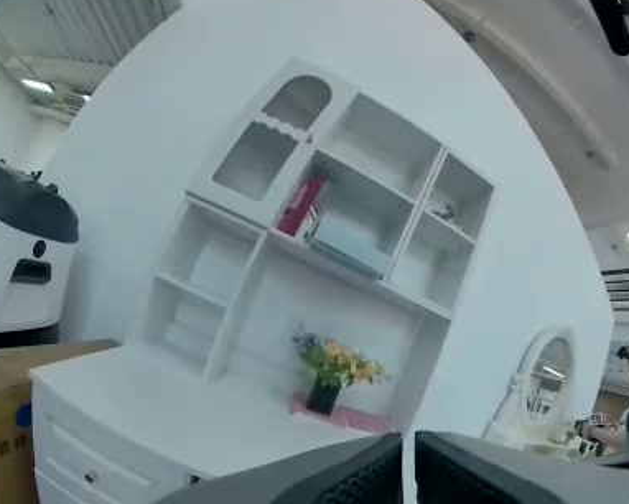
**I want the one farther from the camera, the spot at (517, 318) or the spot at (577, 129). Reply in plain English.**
As for the spot at (517, 318) and the spot at (577, 129), the farther away is the spot at (577, 129).

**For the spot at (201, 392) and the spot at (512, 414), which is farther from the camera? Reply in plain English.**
Measured from the camera, the farther of the spot at (201, 392) and the spot at (512, 414) is the spot at (512, 414).

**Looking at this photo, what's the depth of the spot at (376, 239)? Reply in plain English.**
The spot at (376, 239) is at a depth of 1.06 m.

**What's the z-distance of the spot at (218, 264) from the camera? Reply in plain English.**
The camera is separated from the spot at (218, 264) by 1.02 m.

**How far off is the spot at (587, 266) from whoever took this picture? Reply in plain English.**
The image puts the spot at (587, 266) at a depth of 1.18 m.

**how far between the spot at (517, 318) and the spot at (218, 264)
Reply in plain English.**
The distance separating the spot at (517, 318) and the spot at (218, 264) is roughly 1.52 m.

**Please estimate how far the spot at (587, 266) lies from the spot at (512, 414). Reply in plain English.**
As the crow flies, the spot at (587, 266) to the spot at (512, 414) is 1.36 m.

